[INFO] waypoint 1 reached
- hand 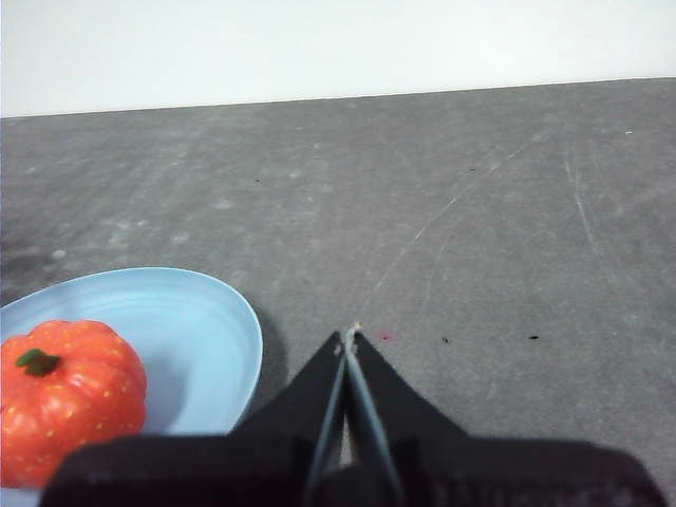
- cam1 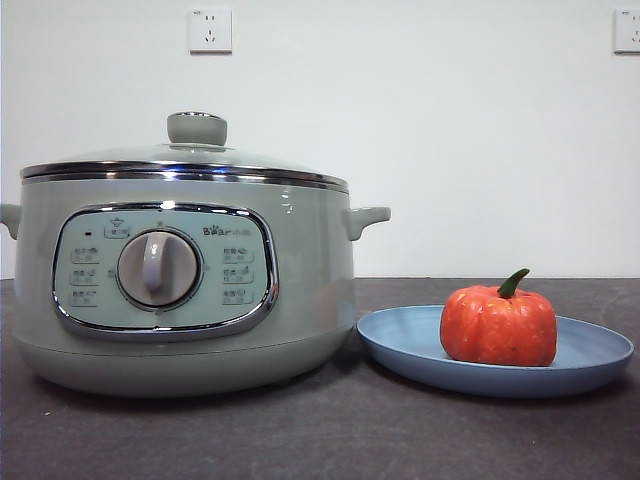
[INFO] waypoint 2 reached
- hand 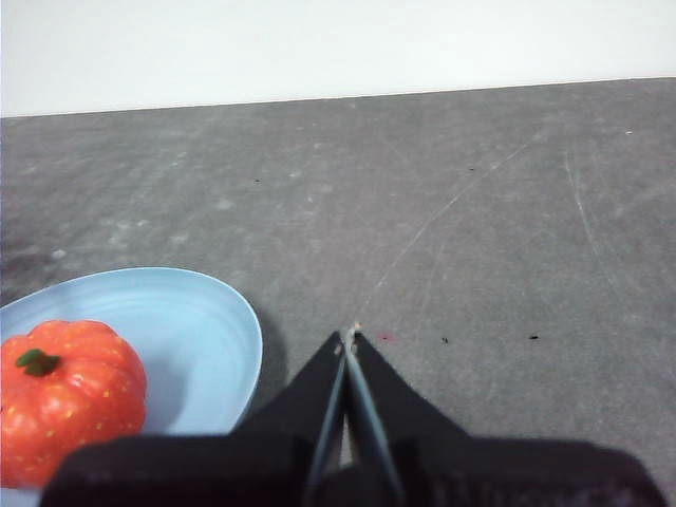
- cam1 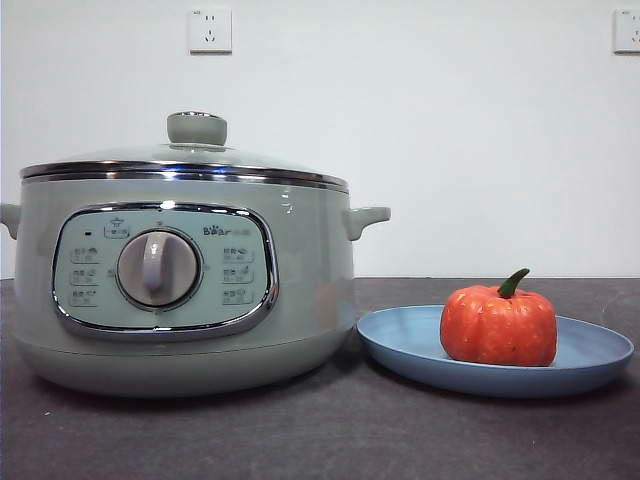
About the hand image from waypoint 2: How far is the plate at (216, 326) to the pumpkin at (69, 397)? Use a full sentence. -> The distance from the plate at (216, 326) to the pumpkin at (69, 397) is 4.3 in.
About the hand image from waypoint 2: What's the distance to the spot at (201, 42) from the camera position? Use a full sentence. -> The distance between the lens and the spot at (201, 42) is 27.7 in.
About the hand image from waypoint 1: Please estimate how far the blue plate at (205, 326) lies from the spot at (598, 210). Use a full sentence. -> The distance of the blue plate at (205, 326) from the spot at (598, 210) is about 12.9 in.
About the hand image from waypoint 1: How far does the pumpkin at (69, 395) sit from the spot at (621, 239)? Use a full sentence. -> The segment joining the spot at (621, 239) and the pumpkin at (69, 395) has a length of 14.6 in.
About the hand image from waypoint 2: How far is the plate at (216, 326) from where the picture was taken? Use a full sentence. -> The z-distance from the camera to the plate at (216, 326) is 12.1 in.
